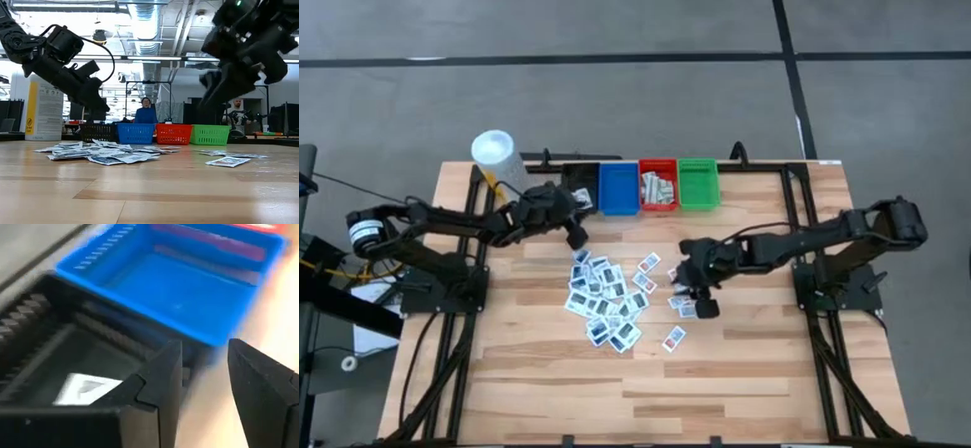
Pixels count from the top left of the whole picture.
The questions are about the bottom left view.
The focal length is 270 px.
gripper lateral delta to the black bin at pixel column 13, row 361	Left: 14.3 cm
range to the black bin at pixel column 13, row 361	20.9 cm
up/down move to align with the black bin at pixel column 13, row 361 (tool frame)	Down: 5.7 cm
